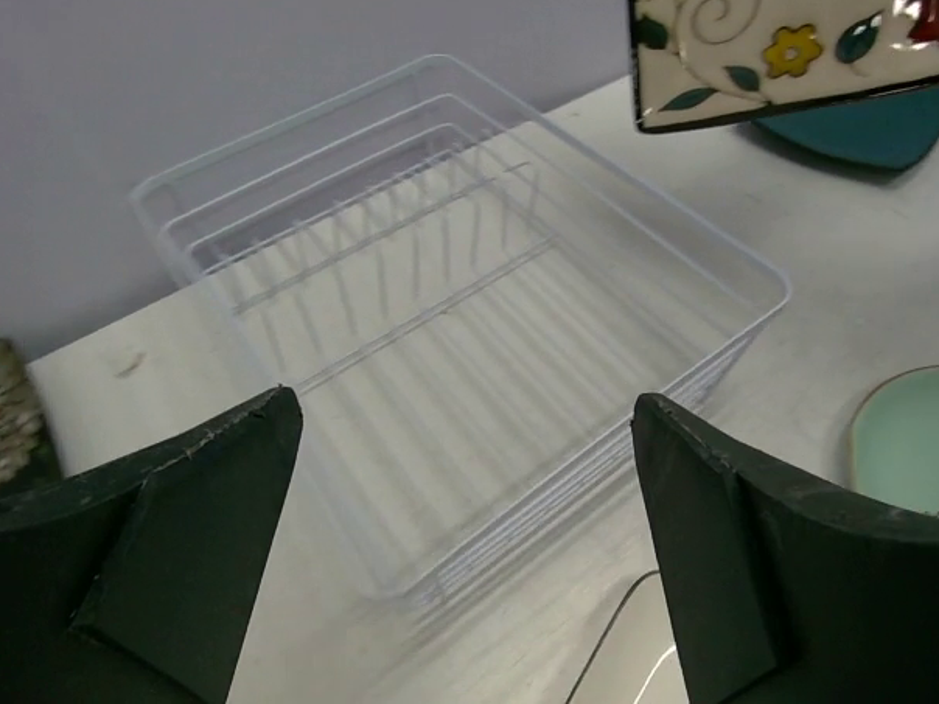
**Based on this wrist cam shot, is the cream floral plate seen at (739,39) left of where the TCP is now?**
No

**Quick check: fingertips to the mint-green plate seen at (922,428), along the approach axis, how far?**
14.3 cm

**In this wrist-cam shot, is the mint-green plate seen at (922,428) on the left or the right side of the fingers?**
Right

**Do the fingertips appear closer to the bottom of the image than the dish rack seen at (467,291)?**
Yes

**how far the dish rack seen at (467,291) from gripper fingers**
38.5 cm

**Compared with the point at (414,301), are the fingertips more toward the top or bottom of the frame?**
Bottom

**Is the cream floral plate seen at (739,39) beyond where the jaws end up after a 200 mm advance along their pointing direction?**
Yes

